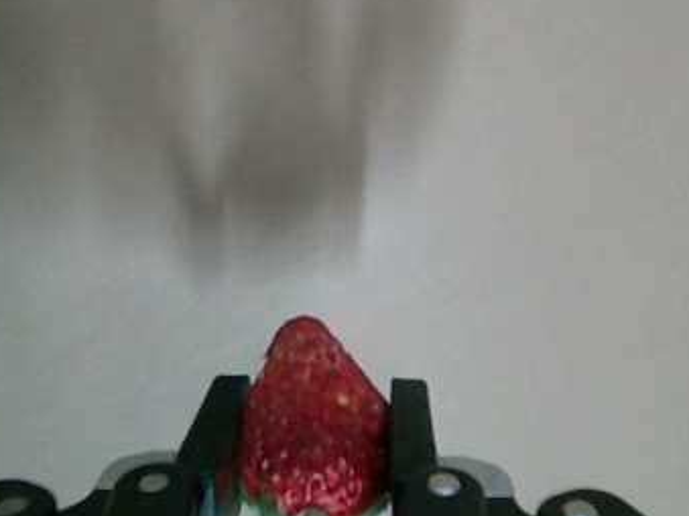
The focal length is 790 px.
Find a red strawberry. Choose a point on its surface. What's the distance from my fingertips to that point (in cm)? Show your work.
Where the fingertips would meet: pixel (318, 454), depth ≈ 16.4 cm
Red strawberry: pixel (316, 423), depth ≈ 13.3 cm
Forward = object depth - fingertip depth = 13.3 - 16.4 = -3.1 cm
Right of the fingertips ≈ 0.1 cm
Down from the fingertips ≈ -1.7 cm
Total distance = √(forward² + right² + down²) = √((-3.1)² + 0.1² + (-1.7)²) = 3.5 cm
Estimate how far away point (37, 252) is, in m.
0.180
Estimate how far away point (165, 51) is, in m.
0.169
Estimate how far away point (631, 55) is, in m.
0.187
